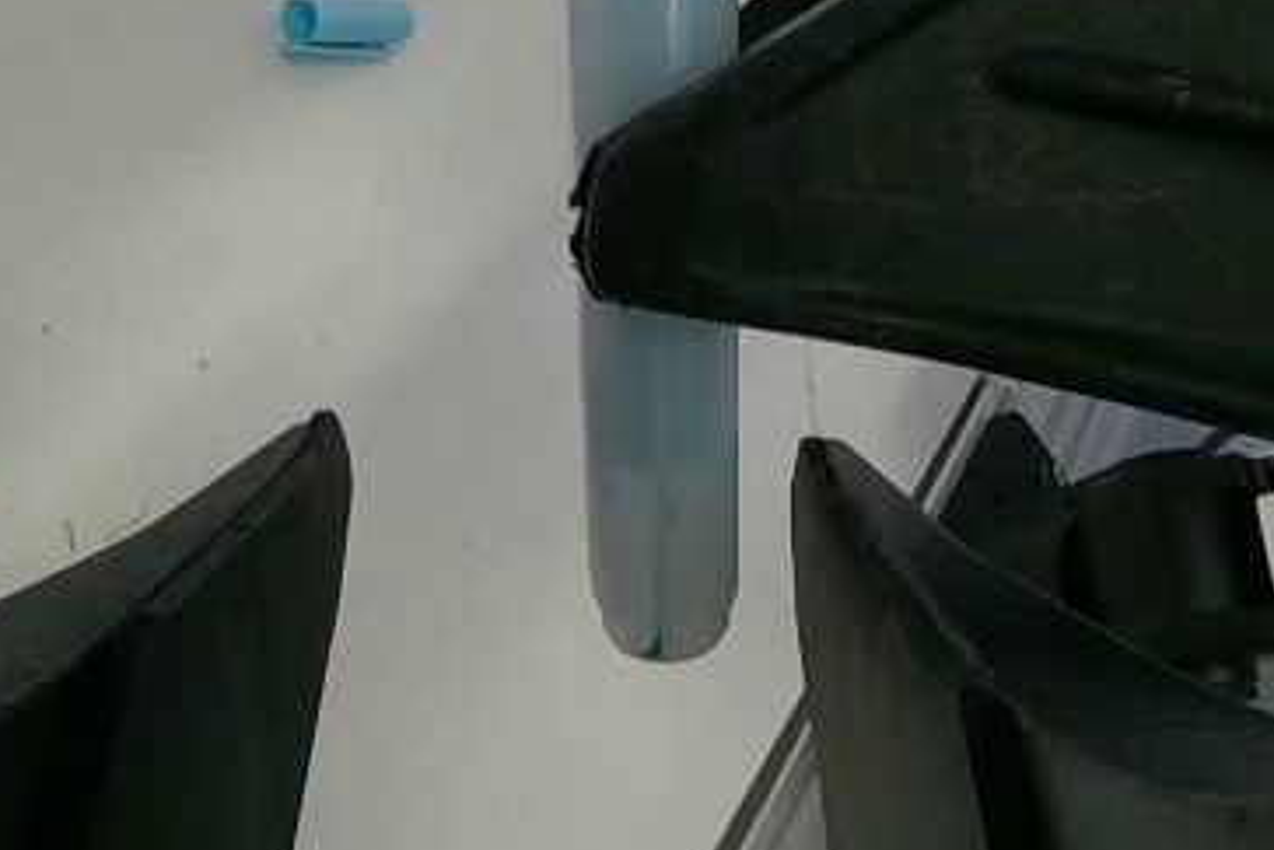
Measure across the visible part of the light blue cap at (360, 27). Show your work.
True span ≈ 4.4 cm
Opposite edges: (281, 27), (414, 27)
Span in pixels = 414 - 281 = 133 px
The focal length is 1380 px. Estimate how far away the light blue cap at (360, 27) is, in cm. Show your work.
Depth = focal length · true span / span in pixels = 1380 · 4.4 / 133 = 45.7 cm
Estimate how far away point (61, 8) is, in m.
0.404
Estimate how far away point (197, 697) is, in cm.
9.6
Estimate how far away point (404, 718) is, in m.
0.407
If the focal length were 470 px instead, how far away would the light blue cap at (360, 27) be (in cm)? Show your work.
Depth = focal length · true span / span in pixels = 470 · 4.4 / 133 = 15.5 cm
